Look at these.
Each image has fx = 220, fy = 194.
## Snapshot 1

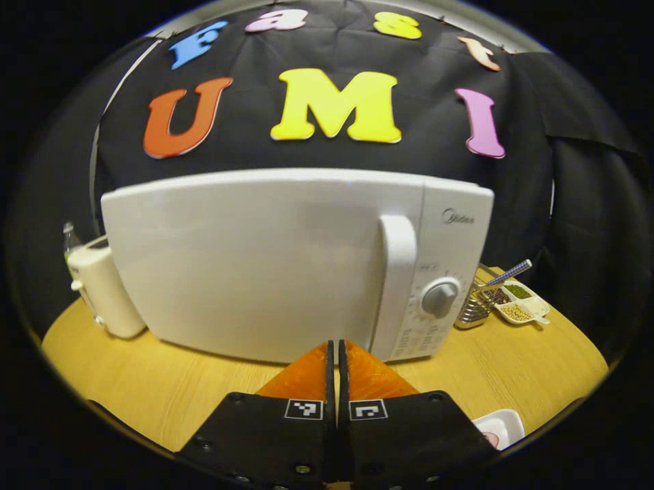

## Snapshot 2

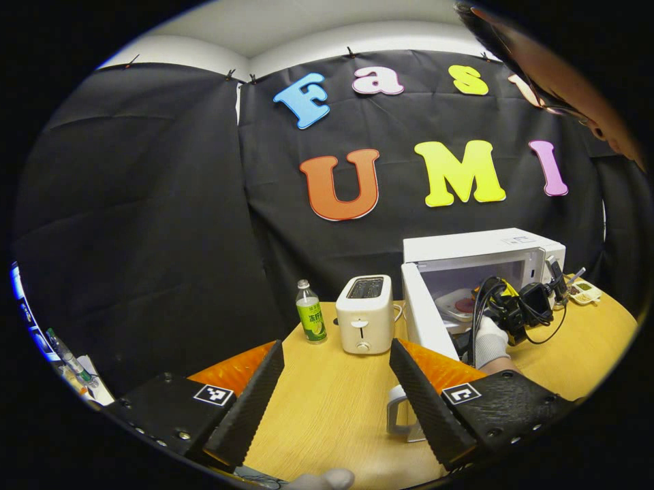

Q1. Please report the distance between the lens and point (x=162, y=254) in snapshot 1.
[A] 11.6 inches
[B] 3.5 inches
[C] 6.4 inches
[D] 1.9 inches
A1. [C]

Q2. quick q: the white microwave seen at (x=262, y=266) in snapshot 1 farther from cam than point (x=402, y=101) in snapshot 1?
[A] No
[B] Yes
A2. [A]

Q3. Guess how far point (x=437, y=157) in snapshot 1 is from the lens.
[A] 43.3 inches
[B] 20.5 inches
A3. [B]

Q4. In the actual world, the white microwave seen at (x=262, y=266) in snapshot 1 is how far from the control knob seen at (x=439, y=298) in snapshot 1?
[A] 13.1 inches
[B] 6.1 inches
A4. [B]

